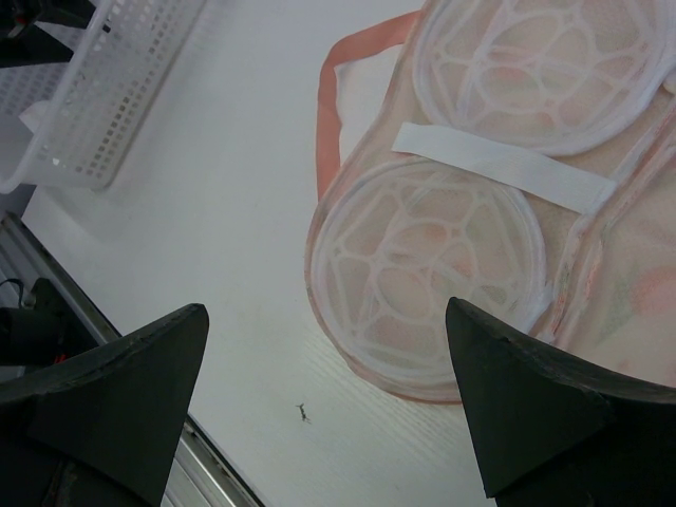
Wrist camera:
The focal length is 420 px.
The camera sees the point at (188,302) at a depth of 0.395 meters.
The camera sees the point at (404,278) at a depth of 0.281 meters.
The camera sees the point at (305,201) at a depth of 0.349 meters.
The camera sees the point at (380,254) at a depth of 0.290 meters.
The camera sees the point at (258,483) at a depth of 0.314 meters.
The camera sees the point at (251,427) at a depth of 0.328 meters.
